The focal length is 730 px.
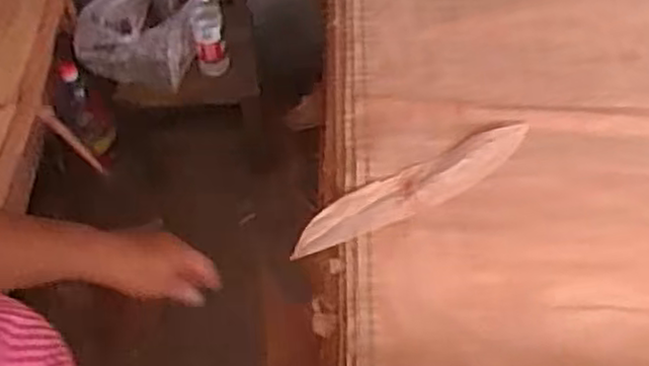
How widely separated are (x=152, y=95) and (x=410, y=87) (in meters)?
0.66

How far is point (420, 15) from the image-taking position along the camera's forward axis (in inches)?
56.38

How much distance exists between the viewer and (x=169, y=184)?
6.307 feet

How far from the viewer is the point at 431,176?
3.889 feet

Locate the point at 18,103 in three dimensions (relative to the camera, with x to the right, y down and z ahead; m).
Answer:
(-0.575, -0.147, 1.402)

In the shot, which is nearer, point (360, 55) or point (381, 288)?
point (381, 288)

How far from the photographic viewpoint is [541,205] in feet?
3.77

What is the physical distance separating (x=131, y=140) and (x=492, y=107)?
3.541ft

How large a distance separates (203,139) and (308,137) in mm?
324

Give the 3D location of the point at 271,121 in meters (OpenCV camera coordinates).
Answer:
(-0.135, -0.158, 1.908)

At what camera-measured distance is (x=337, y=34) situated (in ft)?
4.64

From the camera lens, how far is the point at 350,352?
1.05 metres

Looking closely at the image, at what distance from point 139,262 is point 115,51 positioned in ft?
3.39

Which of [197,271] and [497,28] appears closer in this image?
[197,271]

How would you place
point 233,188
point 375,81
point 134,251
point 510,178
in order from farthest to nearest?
point 233,188, point 375,81, point 510,178, point 134,251

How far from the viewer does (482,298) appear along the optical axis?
1.09m

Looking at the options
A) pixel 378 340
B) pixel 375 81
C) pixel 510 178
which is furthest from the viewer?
pixel 375 81

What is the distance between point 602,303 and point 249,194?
3.261 feet

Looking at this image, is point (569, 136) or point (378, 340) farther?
point (569, 136)

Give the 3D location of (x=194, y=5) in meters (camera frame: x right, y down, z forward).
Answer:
(-0.271, -0.370, 1.567)

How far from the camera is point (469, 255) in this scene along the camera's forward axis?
1.11 meters

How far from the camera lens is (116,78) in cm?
164.7

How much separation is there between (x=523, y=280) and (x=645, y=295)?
0.606 feet
